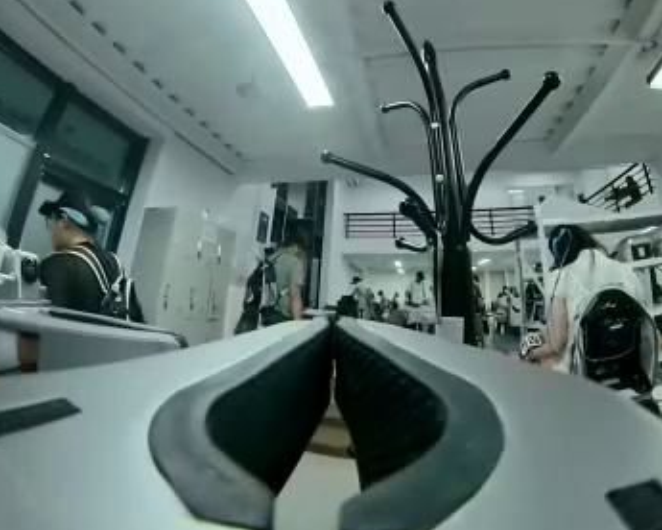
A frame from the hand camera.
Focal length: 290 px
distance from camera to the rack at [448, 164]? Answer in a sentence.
The z-distance from the camera to the rack at [448, 164] is 0.39 m.
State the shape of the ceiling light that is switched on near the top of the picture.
It is a long, narrow rectangle.
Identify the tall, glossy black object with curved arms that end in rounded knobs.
It is a coat stand.
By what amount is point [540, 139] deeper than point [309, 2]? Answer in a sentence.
Subtracting the depth of point [309, 2] from that of point [540, 139] gives 1.32 m.
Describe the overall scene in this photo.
The view is from a gripper in a large, white, brightly lit indoor space with an upper level behind railings. Several people are around, some of them wearing backpacks and headgear, and a black stand with curved arms rises beyond the gripper. Pale lockers and dark-framed windows are on the left.
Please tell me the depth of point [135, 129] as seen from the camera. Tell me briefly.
The photo places point [135, 129] at a depth of 2.31 m.
